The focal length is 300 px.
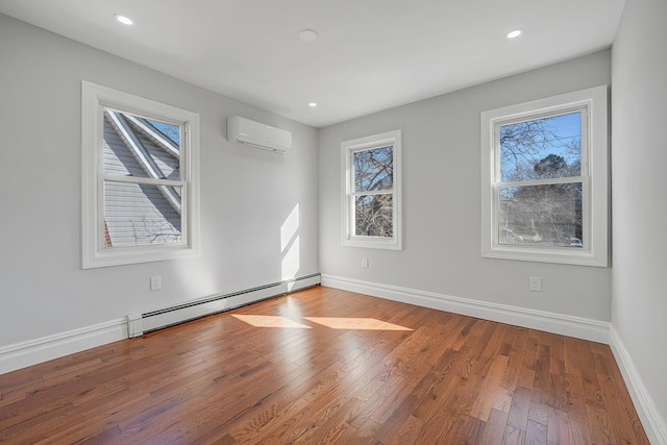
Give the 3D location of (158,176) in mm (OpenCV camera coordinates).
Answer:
(-1756, -461, 2984)

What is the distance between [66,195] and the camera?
2352 millimetres

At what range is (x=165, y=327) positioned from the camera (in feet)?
9.46

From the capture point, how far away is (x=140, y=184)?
2.86 m

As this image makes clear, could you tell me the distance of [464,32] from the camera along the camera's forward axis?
2.29 metres

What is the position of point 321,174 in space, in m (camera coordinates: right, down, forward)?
(-0.19, -0.75, 4.63)

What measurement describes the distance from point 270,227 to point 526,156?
304 centimetres

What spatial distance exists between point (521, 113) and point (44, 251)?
4.29 metres

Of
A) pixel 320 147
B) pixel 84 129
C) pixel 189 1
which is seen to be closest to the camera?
pixel 189 1

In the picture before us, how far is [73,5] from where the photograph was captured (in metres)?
1.99

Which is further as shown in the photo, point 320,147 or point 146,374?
point 320,147

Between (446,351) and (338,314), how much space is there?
1264 mm

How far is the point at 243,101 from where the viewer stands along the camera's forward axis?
3619 millimetres

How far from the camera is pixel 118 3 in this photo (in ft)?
6.45

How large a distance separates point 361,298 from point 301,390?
2.14m

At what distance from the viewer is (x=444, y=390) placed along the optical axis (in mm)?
1863

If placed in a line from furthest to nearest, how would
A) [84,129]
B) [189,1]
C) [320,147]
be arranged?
[320,147] → [84,129] → [189,1]

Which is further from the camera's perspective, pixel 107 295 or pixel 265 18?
pixel 107 295

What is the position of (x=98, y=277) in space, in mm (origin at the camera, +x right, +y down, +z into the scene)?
(-1996, 469, 2520)

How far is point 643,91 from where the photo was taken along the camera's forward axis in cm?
163

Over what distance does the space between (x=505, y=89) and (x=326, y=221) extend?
2777 millimetres

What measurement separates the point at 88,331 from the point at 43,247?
764mm
